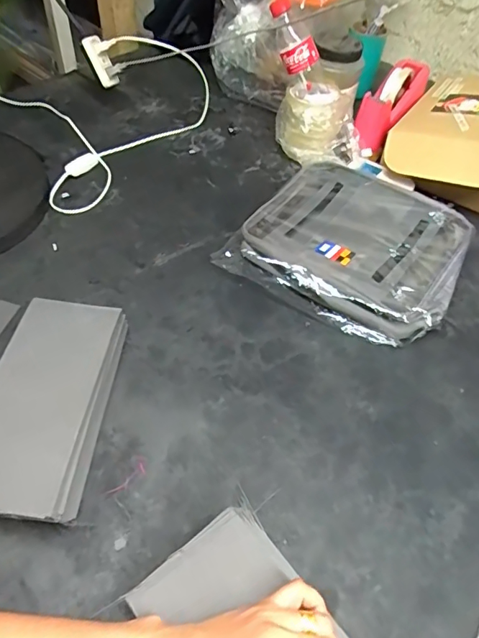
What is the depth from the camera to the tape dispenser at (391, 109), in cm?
81.0
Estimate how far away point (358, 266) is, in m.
0.61
